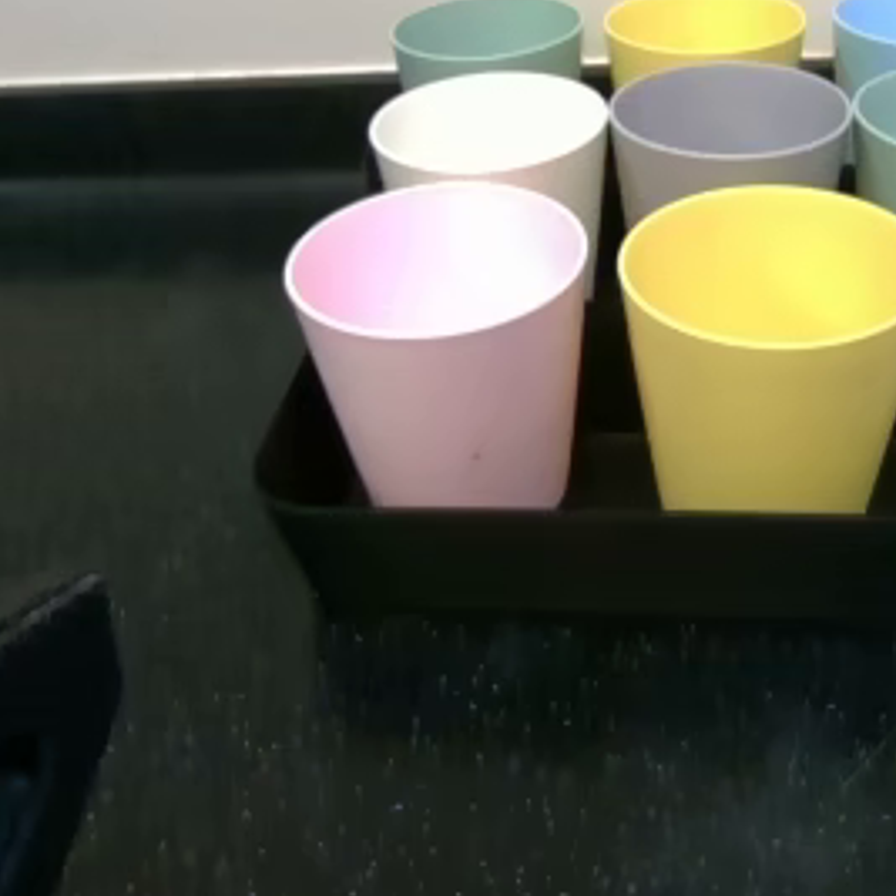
Would nudging the pink cup located at (437, 270) rightward in the camera's view give it more room from the yellow cup located at (773, 270)? Format: JSON
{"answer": "no"}

If only the right half of the picture were kept, would the yellow cup located at (773, 270) be cropped out? Format: JSON
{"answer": "no"}

